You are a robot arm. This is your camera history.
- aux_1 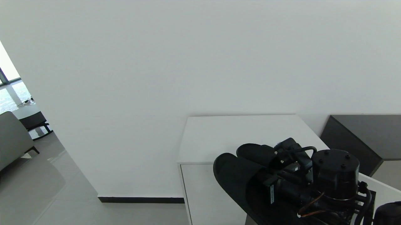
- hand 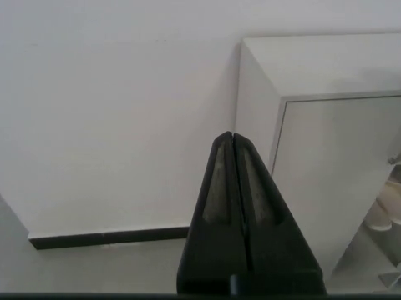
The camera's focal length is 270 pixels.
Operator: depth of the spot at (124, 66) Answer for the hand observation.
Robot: ~55.9 centimetres
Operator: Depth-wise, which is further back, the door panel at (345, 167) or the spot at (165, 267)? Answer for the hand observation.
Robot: The spot at (165, 267)
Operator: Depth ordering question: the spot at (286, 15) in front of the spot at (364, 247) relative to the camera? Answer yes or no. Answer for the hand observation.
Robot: Yes
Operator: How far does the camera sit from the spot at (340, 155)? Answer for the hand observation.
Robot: ~42.9 centimetres
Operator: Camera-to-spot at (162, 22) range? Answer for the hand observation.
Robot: ~51.4 centimetres
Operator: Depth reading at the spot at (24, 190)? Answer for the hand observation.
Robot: ~74.2 centimetres
